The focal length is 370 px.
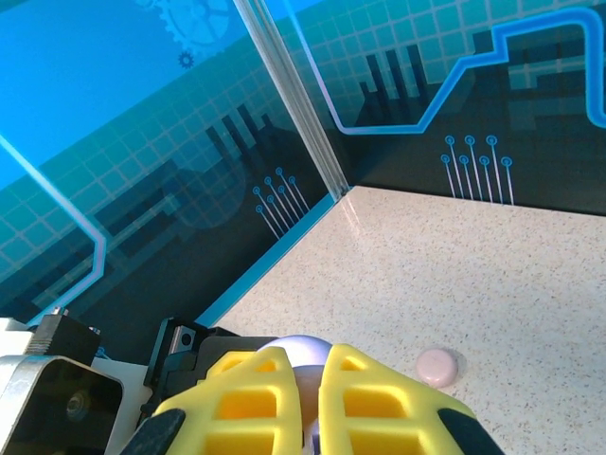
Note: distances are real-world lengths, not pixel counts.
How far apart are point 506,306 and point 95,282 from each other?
2.223 feet

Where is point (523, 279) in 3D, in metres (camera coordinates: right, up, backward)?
(0.309, -0.067, -0.519)

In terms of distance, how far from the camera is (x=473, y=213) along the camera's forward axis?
2.176 ft

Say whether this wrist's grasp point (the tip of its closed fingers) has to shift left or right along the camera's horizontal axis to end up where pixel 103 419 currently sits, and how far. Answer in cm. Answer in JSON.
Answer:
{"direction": "left", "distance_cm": 7.5}

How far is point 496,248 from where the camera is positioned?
57.9 cm

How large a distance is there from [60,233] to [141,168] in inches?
6.95

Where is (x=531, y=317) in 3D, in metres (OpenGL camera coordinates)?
(0.292, -0.110, -0.471)

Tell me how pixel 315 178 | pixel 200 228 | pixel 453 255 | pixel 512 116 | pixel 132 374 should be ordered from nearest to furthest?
pixel 132 374 < pixel 512 116 < pixel 453 255 < pixel 200 228 < pixel 315 178

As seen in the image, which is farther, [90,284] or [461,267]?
[90,284]

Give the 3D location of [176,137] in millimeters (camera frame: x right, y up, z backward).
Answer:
(-247, 180, -714)

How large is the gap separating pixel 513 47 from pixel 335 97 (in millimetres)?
365

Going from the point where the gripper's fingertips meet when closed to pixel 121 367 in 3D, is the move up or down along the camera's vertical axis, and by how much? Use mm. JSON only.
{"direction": "down", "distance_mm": 27}

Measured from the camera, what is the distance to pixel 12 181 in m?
0.57

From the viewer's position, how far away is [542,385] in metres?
0.41

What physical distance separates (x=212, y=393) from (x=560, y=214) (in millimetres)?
660

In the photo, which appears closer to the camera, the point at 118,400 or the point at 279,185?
the point at 118,400

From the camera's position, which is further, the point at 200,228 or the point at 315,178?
the point at 315,178

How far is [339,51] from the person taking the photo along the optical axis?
27.23 inches

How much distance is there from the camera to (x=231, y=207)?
0.81 metres

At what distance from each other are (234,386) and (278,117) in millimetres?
825

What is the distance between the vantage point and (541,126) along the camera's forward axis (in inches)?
20.61

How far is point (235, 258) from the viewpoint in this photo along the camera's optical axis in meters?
0.84

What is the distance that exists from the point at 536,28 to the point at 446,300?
373 mm

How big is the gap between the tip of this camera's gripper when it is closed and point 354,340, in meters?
0.50

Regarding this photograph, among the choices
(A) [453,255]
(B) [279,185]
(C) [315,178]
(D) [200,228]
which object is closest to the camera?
(A) [453,255]

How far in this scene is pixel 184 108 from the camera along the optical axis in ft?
2.34

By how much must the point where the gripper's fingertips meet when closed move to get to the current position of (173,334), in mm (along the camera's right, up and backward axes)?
(-67, -17, -94)
